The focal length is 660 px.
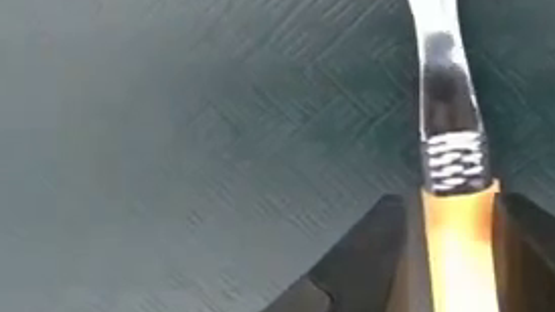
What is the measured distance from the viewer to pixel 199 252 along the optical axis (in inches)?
4.93

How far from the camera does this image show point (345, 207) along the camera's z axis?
11.5cm

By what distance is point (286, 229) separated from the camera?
119 mm

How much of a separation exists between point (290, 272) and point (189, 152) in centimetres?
2.9

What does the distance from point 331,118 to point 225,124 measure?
1.8 cm

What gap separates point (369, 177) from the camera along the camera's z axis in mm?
112

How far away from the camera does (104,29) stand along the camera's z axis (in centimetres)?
11.4

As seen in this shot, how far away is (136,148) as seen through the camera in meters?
0.121

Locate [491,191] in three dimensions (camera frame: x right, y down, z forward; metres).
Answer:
(0.034, 0.006, 0.100)

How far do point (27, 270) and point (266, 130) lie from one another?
0.056m

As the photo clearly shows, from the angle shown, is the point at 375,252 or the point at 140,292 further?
the point at 140,292

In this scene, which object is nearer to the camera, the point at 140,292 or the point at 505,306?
the point at 505,306

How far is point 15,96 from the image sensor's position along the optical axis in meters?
0.122

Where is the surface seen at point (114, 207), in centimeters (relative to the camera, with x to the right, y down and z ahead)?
(-2.9, 0.9, 12.6)

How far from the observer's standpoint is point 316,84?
0.108 meters
